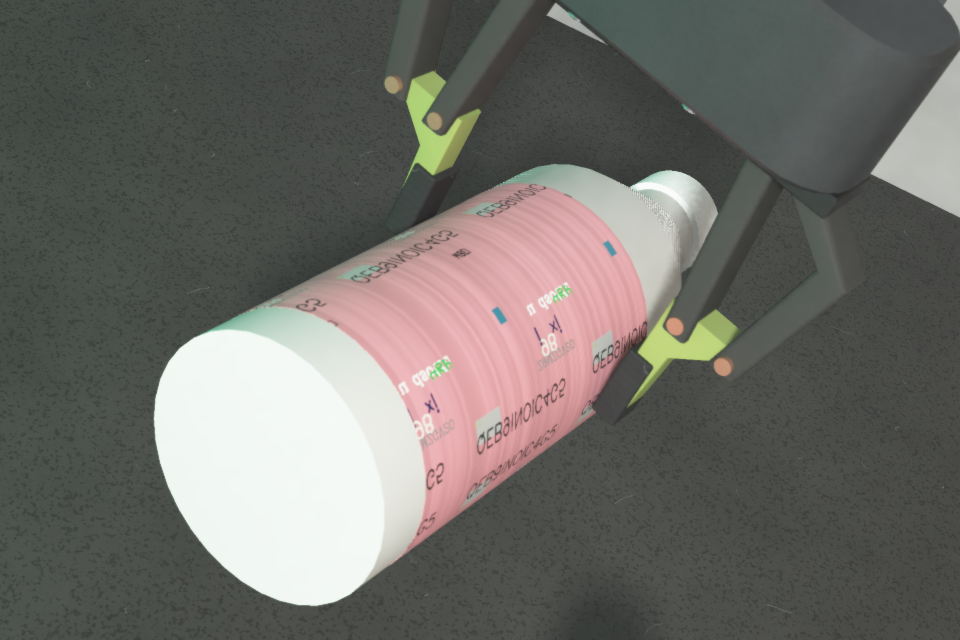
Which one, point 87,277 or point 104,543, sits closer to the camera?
point 104,543

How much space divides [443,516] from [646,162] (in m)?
0.404

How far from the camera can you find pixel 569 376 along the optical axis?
16.73 inches

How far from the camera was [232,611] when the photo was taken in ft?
1.724

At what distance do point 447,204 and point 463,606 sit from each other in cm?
20.1

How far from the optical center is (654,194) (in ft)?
1.679

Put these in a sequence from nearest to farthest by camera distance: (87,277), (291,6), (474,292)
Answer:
1. (474,292)
2. (87,277)
3. (291,6)

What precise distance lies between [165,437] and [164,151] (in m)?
0.285

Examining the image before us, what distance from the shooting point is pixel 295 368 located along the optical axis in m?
0.369

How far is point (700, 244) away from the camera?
515 millimetres

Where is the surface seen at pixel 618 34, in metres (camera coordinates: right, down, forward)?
(0.030, -0.063, 0.383)

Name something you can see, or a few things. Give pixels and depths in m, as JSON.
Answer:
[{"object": "bottle", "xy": [416, 374], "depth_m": 0.381}]

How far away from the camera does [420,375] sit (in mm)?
382

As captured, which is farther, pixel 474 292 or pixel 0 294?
pixel 0 294

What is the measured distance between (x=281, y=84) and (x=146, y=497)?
0.772 feet

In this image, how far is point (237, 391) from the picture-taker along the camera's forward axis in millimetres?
382

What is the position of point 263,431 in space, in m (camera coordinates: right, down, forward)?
(-0.047, 0.024, 0.382)

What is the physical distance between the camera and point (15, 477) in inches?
20.99
